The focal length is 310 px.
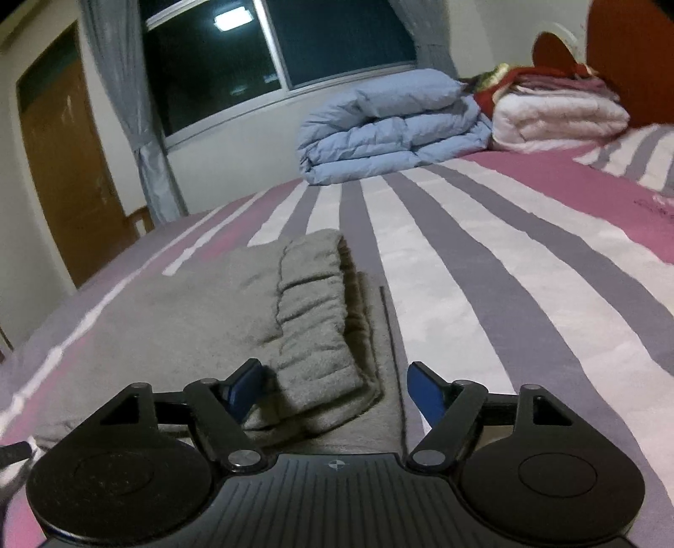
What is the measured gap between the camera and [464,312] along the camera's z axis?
213 mm

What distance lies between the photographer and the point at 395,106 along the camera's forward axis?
0.712 metres

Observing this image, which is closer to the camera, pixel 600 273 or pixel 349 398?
pixel 349 398

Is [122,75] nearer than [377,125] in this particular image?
No

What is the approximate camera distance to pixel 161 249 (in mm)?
850

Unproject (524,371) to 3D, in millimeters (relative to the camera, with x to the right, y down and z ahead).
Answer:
(106, 45, 151)

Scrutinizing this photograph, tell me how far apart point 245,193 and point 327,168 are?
3.485ft

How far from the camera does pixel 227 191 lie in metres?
1.691

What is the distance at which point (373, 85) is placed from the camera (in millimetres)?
698

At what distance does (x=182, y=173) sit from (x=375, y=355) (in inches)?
74.35

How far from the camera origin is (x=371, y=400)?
0.144 metres

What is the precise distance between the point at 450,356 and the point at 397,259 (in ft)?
0.503

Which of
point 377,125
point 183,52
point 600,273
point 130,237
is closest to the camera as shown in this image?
point 600,273

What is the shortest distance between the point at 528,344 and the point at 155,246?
1044 mm

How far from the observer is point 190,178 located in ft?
5.412

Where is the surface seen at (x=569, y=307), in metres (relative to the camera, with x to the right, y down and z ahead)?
(0.164, 0.011, 0.176)

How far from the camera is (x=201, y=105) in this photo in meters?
1.512

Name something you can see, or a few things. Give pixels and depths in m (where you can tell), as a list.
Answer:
- striped bed (485, 270): 0.248 m
- gathered waistband (314, 312): 0.167 m
- grey pants (236, 321)
